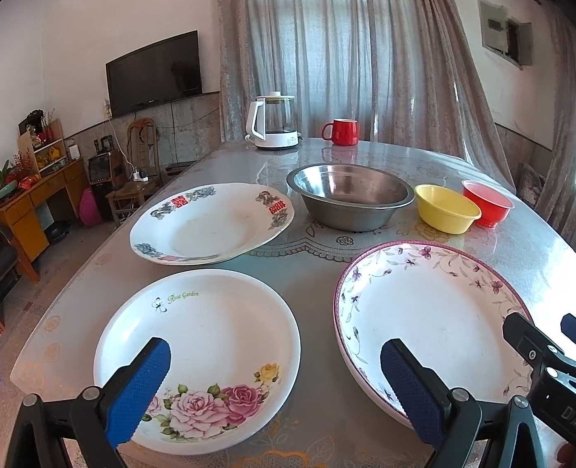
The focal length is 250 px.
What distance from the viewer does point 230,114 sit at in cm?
179.3

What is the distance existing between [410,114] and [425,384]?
6.511 ft

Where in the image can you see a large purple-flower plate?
[433, 319]

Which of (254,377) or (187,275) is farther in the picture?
(187,275)

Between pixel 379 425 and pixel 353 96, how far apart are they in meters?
2.00

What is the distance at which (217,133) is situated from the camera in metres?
1.96

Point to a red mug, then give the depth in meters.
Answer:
(339,130), 0.761 meters

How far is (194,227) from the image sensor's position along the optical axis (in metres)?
0.32

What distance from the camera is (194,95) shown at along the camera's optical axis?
1774 millimetres

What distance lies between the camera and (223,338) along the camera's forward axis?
0.17 meters

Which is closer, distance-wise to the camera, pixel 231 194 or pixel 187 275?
pixel 187 275

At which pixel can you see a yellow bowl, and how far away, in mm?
(447, 213), 292 mm

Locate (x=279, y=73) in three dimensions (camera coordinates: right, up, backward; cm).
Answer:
(-4.2, 121.3, -162.4)

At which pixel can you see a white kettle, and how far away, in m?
[274, 120], 0.684 m

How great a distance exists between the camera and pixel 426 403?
0.194 ft

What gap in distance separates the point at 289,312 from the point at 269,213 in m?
0.16

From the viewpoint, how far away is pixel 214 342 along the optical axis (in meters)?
0.17

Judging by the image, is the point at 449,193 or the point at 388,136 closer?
the point at 449,193

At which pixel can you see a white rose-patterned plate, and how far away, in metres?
[198, 355], 0.160 metres

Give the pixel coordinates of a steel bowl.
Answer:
[350,200]

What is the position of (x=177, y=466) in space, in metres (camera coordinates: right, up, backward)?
(-0.065, -0.136, -0.091)

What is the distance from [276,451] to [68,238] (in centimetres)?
294.6

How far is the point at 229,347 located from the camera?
16.6 centimetres
